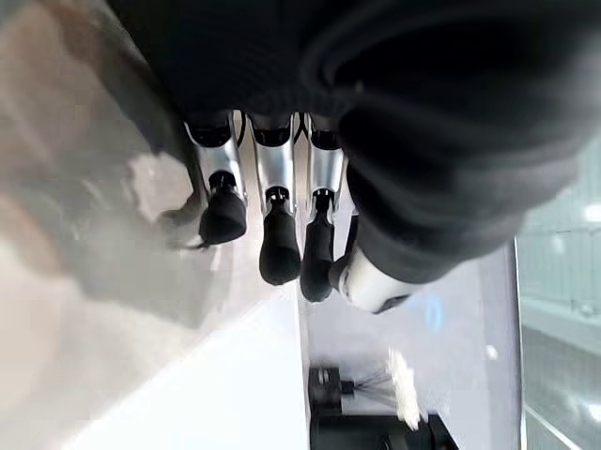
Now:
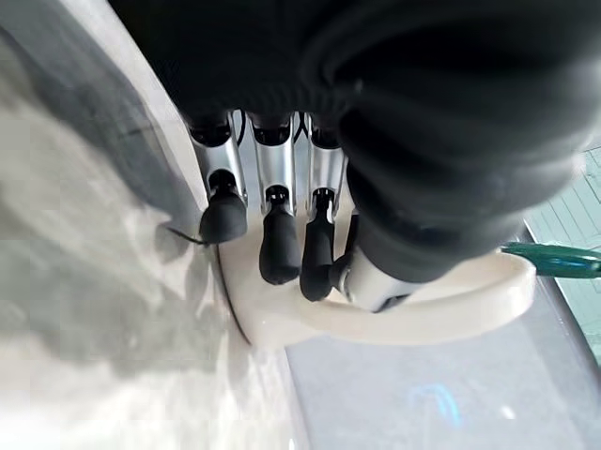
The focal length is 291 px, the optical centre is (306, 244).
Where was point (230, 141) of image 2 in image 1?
on the gripper
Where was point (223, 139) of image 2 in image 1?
on the gripper
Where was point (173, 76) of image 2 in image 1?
on the gripper
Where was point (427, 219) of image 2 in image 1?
on the gripper
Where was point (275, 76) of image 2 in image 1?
on the gripper
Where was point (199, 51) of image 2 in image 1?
on the gripper
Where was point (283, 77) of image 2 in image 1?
on the gripper
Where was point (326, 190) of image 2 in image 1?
on the gripper
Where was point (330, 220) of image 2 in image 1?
on the gripper
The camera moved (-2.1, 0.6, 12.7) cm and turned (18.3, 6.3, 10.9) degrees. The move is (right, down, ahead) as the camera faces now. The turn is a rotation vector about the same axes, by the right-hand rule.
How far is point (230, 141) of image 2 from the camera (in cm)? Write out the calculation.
In image 1: it moves with the camera, so can't triangulate
Depth ≈ 12.4 cm
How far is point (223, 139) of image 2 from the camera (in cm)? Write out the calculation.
In image 1: it moves with the camera, so can't triangulate
Depth ≈ 12.0 cm
